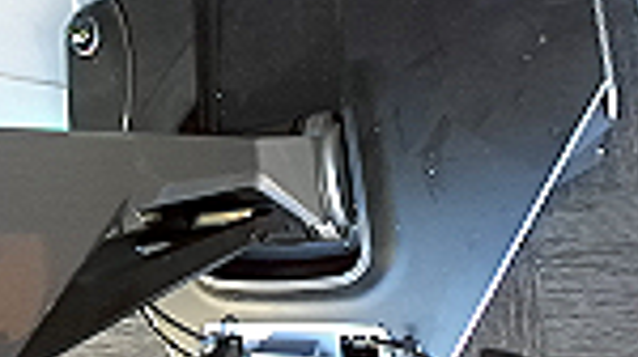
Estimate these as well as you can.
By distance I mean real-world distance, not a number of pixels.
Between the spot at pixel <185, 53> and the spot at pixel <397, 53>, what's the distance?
27 centimetres

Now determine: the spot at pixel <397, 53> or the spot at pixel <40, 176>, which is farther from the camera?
the spot at pixel <397, 53>

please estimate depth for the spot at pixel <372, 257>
40 centimetres

